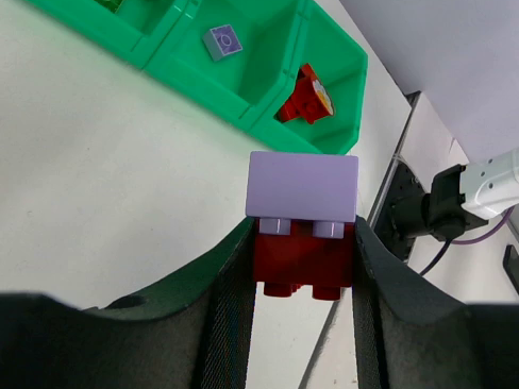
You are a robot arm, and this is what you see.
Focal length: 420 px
The estimated width of the purple brick seen at (291, 186) is 1.8 cm.
The object referred to as the purple brick seen at (291, 186) is roughly 3.0 cm long.
The purple brick seen at (291, 186) sits 11.6 cm from the camera.
